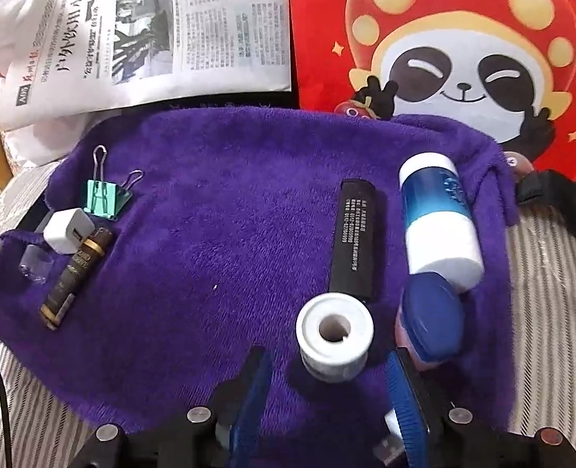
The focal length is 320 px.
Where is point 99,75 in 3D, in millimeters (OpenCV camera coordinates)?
(-167, -140, 214)

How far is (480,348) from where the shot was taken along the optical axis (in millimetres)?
103

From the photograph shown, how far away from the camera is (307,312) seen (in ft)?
0.383

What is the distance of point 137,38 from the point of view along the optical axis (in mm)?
204

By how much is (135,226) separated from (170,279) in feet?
0.197

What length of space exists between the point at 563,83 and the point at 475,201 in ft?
0.342

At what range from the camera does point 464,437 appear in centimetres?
5.6

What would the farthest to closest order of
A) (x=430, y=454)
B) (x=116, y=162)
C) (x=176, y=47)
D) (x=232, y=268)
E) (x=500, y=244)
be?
(x=116, y=162)
(x=176, y=47)
(x=232, y=268)
(x=500, y=244)
(x=430, y=454)

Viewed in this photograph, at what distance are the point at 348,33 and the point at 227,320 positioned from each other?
18.3cm

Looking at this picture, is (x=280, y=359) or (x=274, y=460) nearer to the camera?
(x=274, y=460)

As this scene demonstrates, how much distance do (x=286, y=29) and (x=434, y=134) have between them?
0.399 ft

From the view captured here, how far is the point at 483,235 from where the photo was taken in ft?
0.442

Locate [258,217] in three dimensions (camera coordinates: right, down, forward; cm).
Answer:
(-1.8, -1.0, 19.2)

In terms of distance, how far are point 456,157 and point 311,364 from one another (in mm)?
145

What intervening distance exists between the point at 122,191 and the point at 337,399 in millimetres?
203

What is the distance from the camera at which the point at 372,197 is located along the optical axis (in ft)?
0.583

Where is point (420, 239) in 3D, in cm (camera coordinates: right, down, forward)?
(5.8, 0.2, 13.0)

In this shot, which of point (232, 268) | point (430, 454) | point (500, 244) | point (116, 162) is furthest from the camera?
point (116, 162)

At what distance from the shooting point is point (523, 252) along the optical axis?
6.25 inches

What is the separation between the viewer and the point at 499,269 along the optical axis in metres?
0.117

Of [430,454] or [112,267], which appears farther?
[112,267]

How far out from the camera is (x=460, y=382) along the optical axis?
102mm

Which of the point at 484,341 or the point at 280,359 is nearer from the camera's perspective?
the point at 484,341
